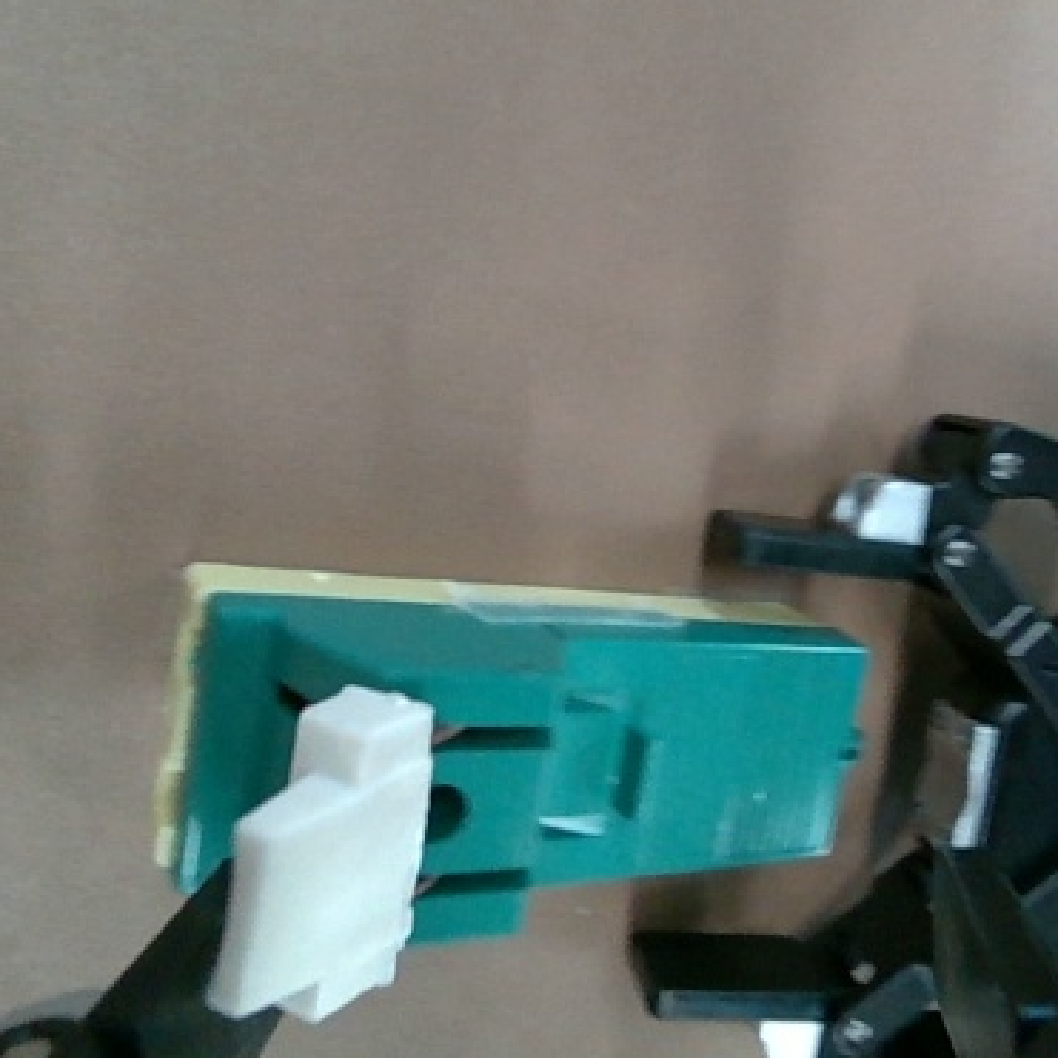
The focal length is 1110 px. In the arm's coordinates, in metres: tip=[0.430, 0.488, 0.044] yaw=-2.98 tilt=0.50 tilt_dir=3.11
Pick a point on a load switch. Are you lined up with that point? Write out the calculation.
Load switch: pixel (580, 748)
Going straight down, the gripper lands at: (566, 818)
Error right in the image ≈ 0.003 m
Error up in the image ≈ 0.012 m
Image right, in the arm's axes = (cos(yaw), sin(yaw)) = (cos(-2.98), sin(-2.98)) = (-0.987, -0.161)
Image up, in the arm's axes = (-sin(yaw), cos(yaw)) = (0.161, -0.987)
Move = error right × image right + error up × image up = 0.003 × (-0.987, -0.161) + 0.012 × (0.161, -0.987) = (-0.001, -0.012) m
Goal = tip + move = (0.430, 0.488) + (-0.001, -0.012) = (0.429, 0.476) m
Distance to move = √((-0.001)² + (-0.012)²) = 0.012 m
Lined up (within 0.02 m)? 0.012 < 0.02, so yes
